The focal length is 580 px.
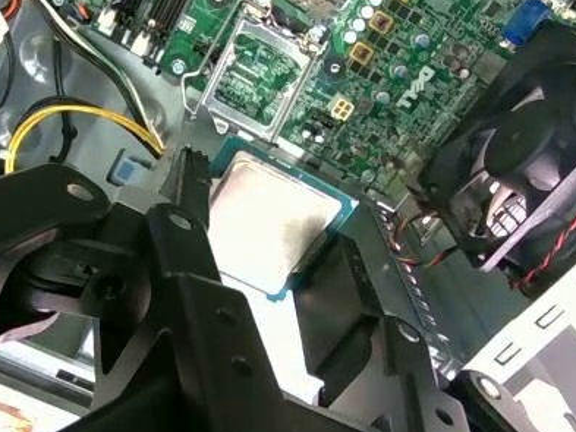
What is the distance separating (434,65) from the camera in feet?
1.122

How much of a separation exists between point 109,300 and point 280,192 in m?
0.056

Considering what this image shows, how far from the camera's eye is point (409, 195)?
0.346 m

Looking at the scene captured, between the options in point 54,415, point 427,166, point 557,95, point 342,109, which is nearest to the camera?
point 54,415

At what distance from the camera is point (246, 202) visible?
14.8cm

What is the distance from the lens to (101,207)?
106mm

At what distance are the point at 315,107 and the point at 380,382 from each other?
25.4 cm

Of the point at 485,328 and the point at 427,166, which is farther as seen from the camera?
the point at 427,166

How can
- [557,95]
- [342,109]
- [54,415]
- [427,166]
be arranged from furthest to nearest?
[342,109] > [427,166] > [557,95] > [54,415]

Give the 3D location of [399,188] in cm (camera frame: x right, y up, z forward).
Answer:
(6.5, 1.6, 35.9)

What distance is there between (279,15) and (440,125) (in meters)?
0.115

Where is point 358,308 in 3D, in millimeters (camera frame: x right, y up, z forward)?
(15, -21, 131)

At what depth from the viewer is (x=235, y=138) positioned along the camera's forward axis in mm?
144

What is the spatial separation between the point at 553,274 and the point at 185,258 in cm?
17.2

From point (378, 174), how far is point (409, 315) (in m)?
0.124

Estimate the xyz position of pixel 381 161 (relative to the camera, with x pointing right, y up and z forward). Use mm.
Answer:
(56, 32, 364)

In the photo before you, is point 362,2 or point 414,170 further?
point 414,170

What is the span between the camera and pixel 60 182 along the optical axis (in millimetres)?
105

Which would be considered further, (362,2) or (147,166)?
(147,166)

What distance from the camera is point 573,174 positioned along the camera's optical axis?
21.8 cm

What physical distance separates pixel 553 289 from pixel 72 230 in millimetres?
187

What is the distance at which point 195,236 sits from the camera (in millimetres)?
111

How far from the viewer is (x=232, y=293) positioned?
96 millimetres
